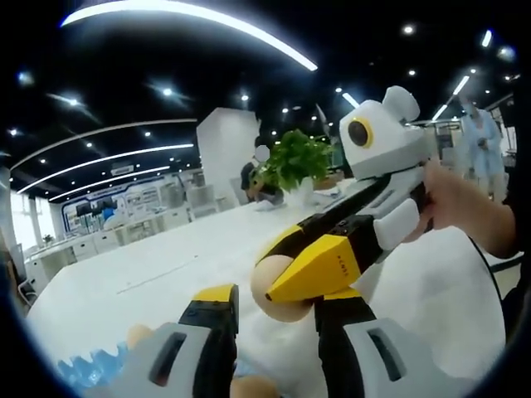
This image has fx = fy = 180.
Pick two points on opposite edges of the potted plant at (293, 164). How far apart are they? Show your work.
Actual span ≈ 23.7 cm
Edge pixels: (272, 151), (318, 180)
Apparent span = √((318 - 272)² + (180 - 151)²) = 54 px
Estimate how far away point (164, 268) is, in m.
0.361
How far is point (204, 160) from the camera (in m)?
3.746
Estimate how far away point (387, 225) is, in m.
0.081
